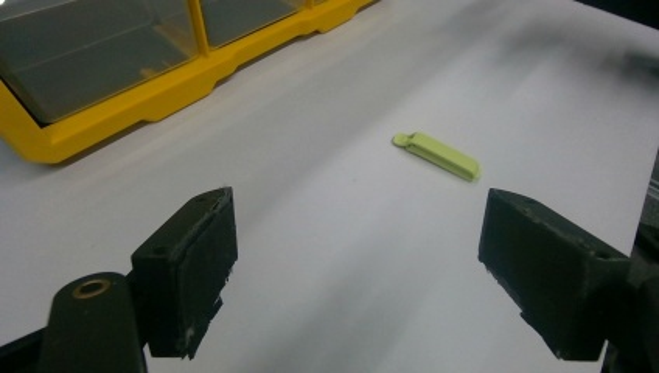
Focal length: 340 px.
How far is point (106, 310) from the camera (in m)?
0.06
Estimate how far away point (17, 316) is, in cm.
16.5
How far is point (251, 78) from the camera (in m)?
0.29
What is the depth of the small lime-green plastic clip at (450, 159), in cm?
24.9
